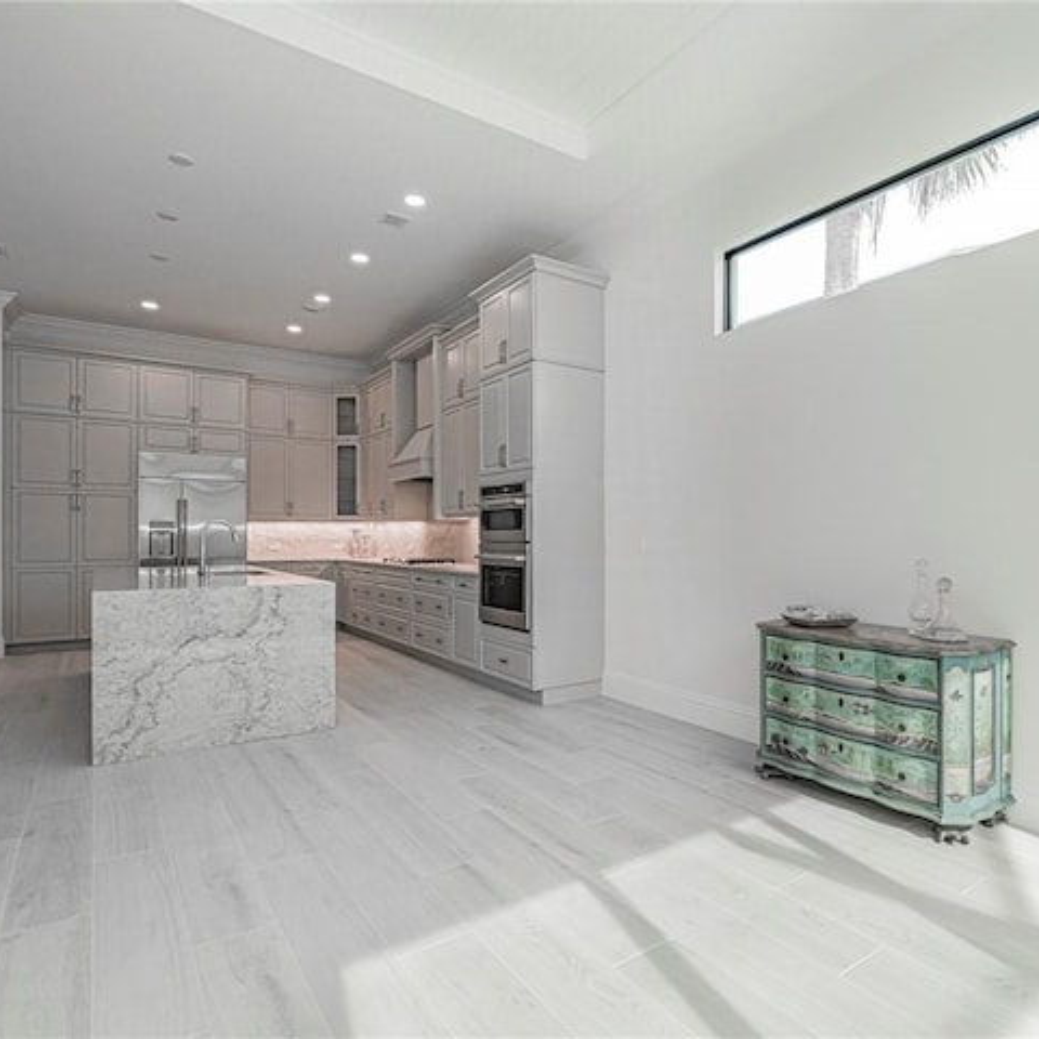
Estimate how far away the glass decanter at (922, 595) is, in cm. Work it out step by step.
Edges: (923, 557), (921, 632)
Physical span ≈ 29.1 cm
Apparent span = √((923 − 921)² + (632 − 557)²) = 75 px
Focal length ≈ 710 px
Depth = focal length × physical span ÷ apparent span = 710 × 29.1 ÷ 75 = 275.5 cm
